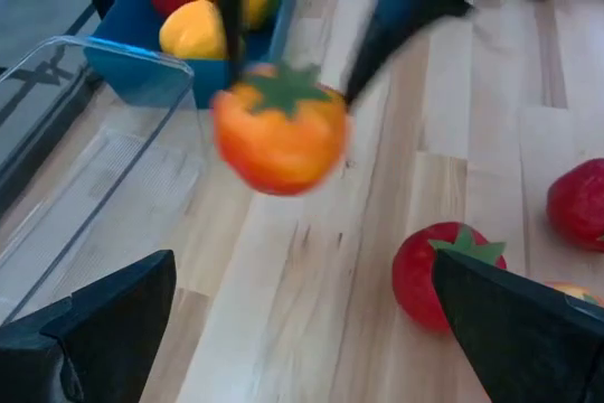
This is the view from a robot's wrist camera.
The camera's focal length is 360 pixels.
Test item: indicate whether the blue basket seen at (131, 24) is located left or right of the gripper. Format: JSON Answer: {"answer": "left"}
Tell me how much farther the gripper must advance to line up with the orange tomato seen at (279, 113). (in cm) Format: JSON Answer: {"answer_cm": 8.7}
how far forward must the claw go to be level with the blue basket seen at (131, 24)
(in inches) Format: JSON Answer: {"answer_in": 14.3}
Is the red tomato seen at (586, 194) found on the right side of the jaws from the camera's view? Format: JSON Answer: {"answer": true}
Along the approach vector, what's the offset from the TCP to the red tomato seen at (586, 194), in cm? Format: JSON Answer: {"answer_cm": 12.9}
